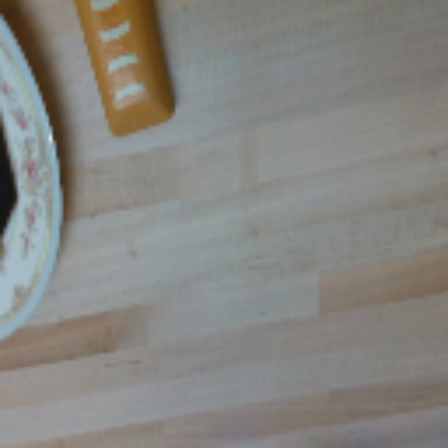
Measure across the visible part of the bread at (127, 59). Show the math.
Real span ≈ 4.7 cm
Opposite edges: (97, 68), (161, 51)
Span in the image = √((161 - 97)² + (68 - 51)²) = 66 px
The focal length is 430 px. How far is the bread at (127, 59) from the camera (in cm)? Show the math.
Distance = focal length · real span / span in the image = 430 · 4.7 / 66 = 30.6 cm
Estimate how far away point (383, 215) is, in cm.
37.7
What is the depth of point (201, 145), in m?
0.358
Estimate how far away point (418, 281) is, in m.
0.397
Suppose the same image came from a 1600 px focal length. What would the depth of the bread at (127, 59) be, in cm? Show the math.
Distance = focal length · real span / span in the image = 1600 · 4.7 / 66 = 113.9 cm
